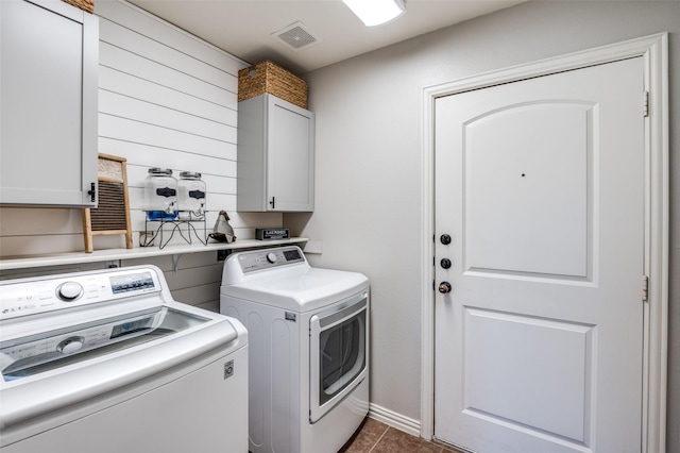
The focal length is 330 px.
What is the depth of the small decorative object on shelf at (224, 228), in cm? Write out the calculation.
Opposite edges: (222, 210), (222, 242)
Real size: about 19.2 cm
Size in the image = 242 - 210 = 32 px
Depth = focal length * real size / size in the image = 330 * 19.2 / 32 = 198.0 cm
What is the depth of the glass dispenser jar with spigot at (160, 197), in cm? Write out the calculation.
Opposite edges: (161, 167), (160, 220)
Real size: about 29.4 cm
Size in the image = sqrt((161 - 160)^2 + (220 - 167)^2) = 53 px
Depth = focal length * real size / size in the image = 330 * 29.4 / 53 = 183.1 cm
